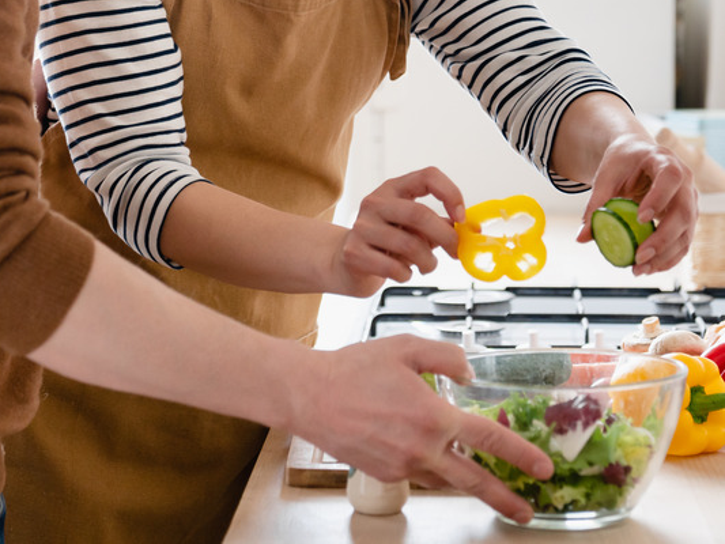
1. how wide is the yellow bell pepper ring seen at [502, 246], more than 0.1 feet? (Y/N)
Y.
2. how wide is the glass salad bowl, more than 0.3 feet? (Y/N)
Y.
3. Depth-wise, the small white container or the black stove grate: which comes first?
Measured from the camera, the closer of the small white container and the black stove grate is the small white container.
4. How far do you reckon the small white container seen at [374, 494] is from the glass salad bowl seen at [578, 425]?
The direct distance between the small white container seen at [374, 494] and the glass salad bowl seen at [578, 425] works out to 0.6 feet.
